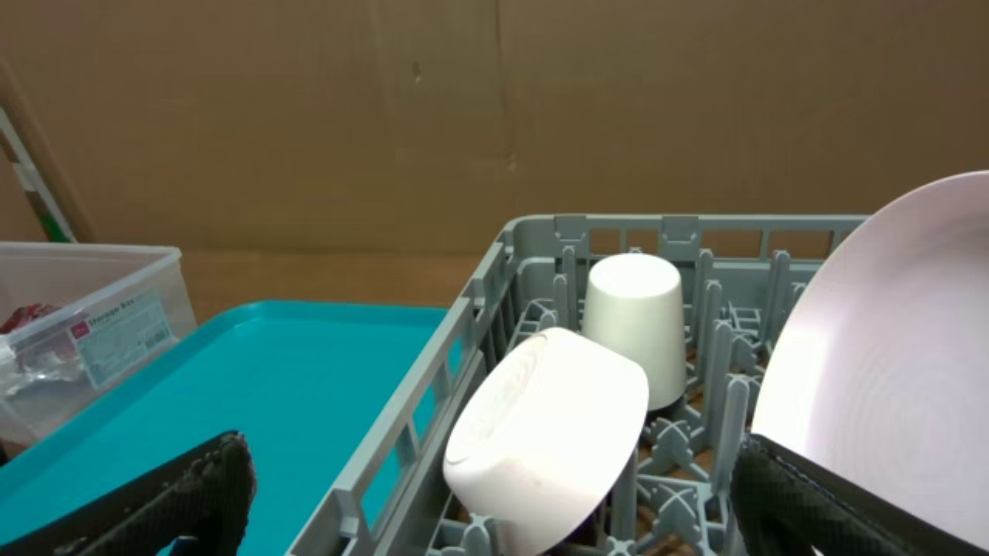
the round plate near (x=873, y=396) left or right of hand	Right
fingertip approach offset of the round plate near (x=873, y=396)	4.3 in
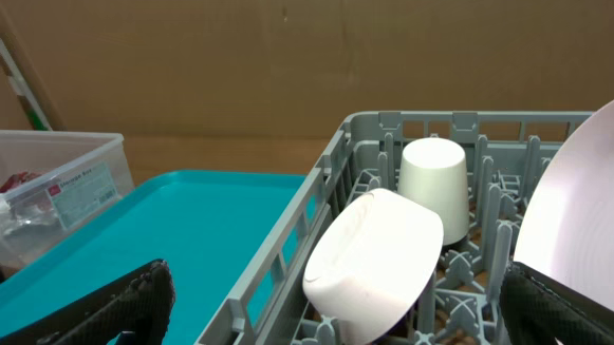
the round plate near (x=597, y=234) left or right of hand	Right
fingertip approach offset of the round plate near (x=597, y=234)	4.3 in
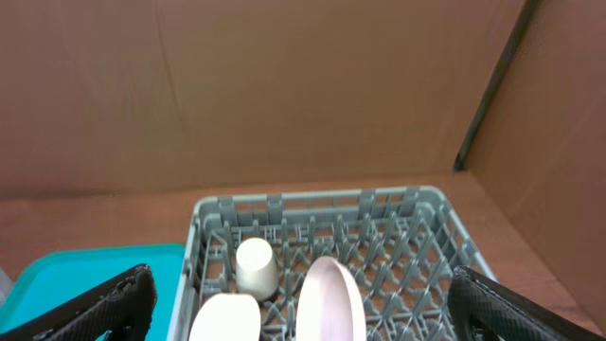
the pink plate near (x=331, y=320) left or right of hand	Right
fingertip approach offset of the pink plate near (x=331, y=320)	9.0 in
